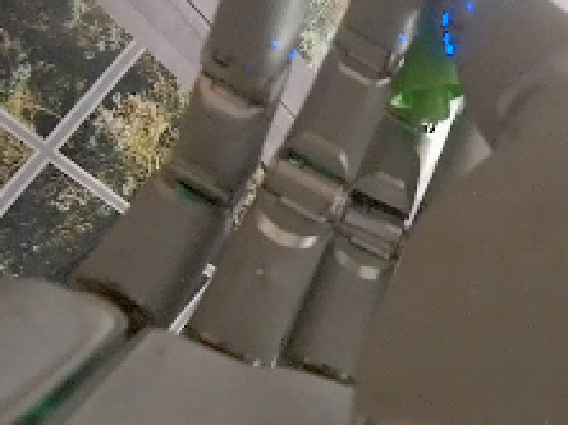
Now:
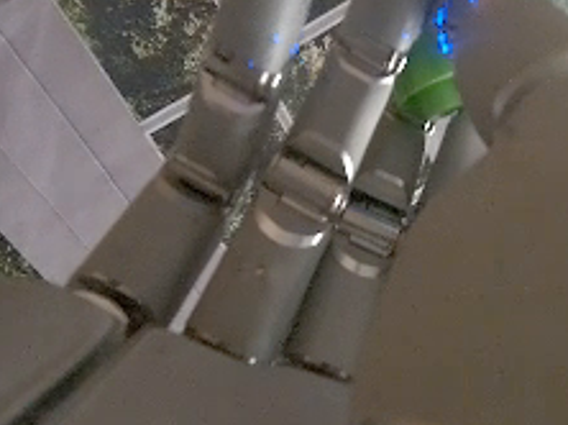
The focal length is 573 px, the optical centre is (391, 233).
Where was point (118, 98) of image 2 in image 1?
out of view
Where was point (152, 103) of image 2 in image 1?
out of view
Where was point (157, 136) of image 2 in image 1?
out of view
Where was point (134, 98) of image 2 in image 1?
out of view
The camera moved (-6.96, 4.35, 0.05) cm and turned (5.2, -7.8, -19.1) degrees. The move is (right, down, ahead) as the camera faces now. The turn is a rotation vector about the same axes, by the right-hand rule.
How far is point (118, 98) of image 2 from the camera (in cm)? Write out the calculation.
Match in image 1: out of view, so can't triangulate
Estimated depth ≈ 50.1 cm
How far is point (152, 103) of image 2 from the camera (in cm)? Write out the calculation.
Match in image 1: out of view, so can't triangulate
Estimated depth ≈ 51.0 cm
